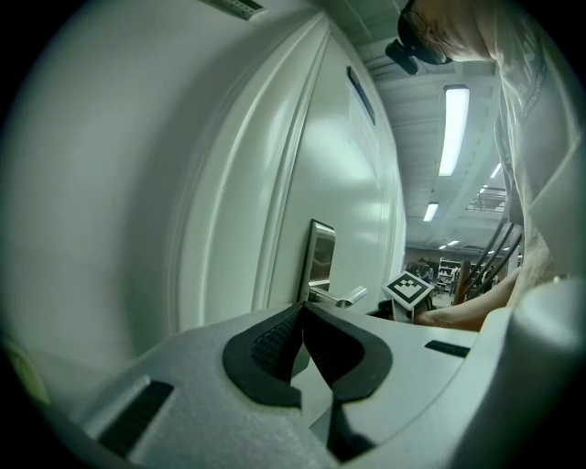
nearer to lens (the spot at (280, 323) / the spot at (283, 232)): spot at (280, 323)
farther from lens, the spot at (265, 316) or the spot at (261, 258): spot at (261, 258)
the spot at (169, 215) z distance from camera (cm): 9
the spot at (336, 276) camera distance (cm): 31
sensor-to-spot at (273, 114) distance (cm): 13
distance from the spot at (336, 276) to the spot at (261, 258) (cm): 21
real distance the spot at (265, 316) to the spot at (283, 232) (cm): 12
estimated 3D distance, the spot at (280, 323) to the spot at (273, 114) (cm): 21
